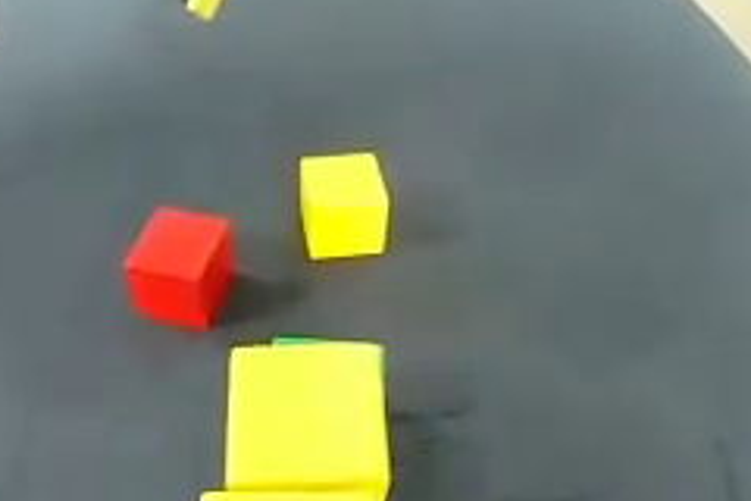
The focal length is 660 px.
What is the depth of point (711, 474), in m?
0.204
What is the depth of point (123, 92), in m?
0.341
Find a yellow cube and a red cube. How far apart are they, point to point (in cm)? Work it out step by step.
Yellow cube: at (342, 192), depth: about 24.8 cm
Red cube: at (183, 255), depth: about 23.0 cm
Difference in the image plane: about 6.3 cm
Depth difference = 24.8 - 23.0 = 1.8 cm
Straight-line distance = sqrt(difference in the image plane^2 + depth difference^2) = sqrt(6.3^2 + 1.8^2) = 6.6 cm
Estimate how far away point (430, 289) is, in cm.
25.5
